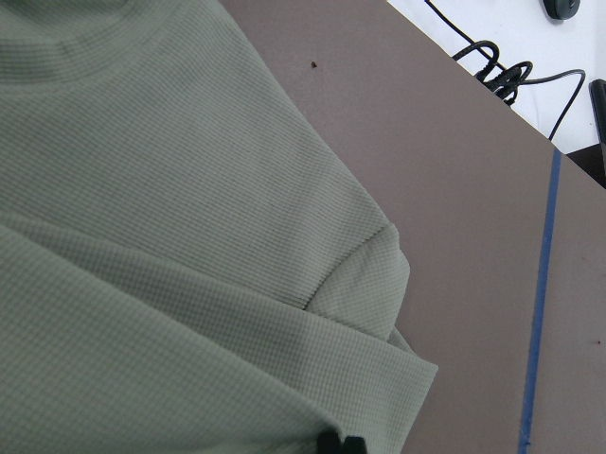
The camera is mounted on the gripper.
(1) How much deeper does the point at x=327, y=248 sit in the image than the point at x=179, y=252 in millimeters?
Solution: 40 mm, approximately.
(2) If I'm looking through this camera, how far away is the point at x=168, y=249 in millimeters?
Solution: 181 mm from the camera.
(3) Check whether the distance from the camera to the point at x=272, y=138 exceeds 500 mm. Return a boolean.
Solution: false
